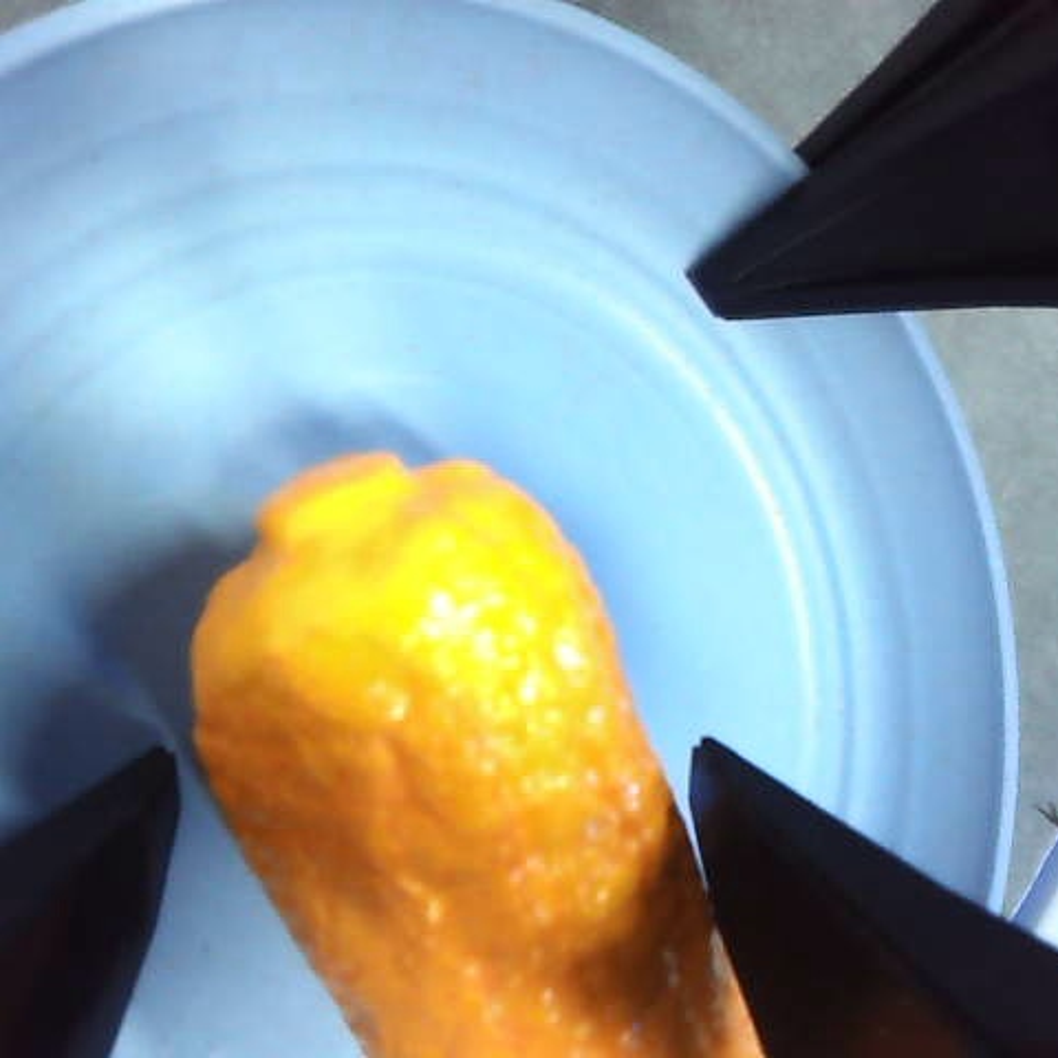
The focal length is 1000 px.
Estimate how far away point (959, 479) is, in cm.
20.1
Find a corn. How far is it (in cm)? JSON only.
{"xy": [444, 750], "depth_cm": 10.6}
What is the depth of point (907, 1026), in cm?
7.6
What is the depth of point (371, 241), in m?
0.15
